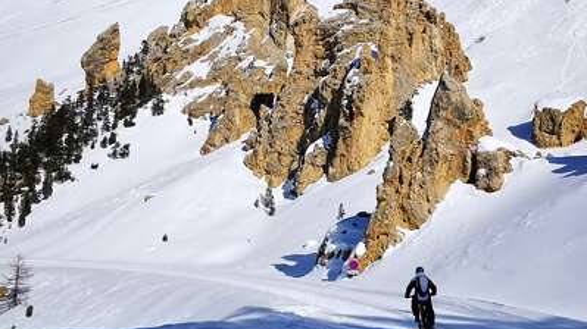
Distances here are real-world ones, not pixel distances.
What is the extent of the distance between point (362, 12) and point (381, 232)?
110ft

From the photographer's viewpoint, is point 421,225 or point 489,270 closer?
point 489,270

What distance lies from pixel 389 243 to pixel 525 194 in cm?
760

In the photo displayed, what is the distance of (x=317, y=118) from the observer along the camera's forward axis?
5484cm

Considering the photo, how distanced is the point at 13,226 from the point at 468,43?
51430 millimetres

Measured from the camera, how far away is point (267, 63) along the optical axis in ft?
242

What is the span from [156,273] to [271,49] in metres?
48.7

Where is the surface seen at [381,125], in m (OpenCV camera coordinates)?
(7.37, -3.25, 50.28)

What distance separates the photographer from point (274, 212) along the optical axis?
164ft

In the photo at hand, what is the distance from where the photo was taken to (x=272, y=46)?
7858 centimetres

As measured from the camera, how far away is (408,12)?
193ft

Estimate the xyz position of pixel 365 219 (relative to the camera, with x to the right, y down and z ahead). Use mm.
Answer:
(4403, 3361, 36753)

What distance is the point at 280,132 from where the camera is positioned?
187ft

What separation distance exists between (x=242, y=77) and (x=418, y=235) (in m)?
44.6

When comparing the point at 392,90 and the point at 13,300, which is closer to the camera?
the point at 13,300

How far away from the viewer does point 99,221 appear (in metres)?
55.7

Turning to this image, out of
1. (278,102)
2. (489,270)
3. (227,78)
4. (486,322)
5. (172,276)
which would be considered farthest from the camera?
(227,78)

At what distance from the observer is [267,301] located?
66.7 ft

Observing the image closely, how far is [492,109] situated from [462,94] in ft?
48.1

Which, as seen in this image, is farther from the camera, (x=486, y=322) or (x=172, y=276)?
(x=172, y=276)

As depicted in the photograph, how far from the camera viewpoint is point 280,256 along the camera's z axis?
40542 millimetres

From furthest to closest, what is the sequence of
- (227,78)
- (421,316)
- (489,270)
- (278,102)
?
(227,78) → (278,102) → (489,270) → (421,316)

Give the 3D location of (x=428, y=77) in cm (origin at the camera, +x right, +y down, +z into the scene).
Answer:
(1287, -832, 5704)
